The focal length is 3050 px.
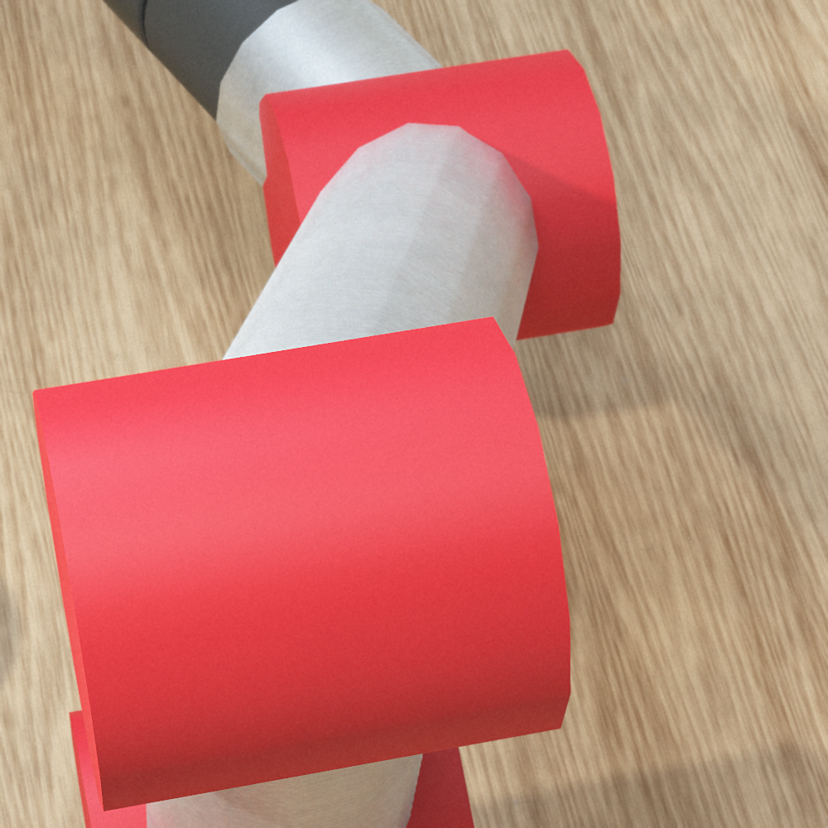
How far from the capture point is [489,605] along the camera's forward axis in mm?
540

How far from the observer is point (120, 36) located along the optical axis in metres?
1.086

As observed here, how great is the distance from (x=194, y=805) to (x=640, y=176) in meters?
0.461

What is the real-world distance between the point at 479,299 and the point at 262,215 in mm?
346

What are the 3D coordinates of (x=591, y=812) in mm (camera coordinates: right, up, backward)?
(51, -115, -880)

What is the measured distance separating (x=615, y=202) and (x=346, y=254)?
164 millimetres

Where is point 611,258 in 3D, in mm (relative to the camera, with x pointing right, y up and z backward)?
(54, 42, -832)

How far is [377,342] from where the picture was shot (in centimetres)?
56.4

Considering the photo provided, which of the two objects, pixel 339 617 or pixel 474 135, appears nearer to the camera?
pixel 339 617

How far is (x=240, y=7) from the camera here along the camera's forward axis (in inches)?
34.84

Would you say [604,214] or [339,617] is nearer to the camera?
[339,617]

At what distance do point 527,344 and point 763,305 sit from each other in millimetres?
80

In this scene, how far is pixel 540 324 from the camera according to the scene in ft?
2.775

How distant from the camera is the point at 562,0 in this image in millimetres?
1100

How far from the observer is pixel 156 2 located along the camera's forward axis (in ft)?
2.978

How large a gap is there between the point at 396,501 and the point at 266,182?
1.152 feet

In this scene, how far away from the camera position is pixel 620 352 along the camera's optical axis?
39.09 inches

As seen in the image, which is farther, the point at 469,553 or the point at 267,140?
the point at 267,140

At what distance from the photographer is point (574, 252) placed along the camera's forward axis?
827 mm

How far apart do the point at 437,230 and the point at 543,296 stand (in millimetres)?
123

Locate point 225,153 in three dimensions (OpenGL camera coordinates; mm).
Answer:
(-65, 90, -1049)
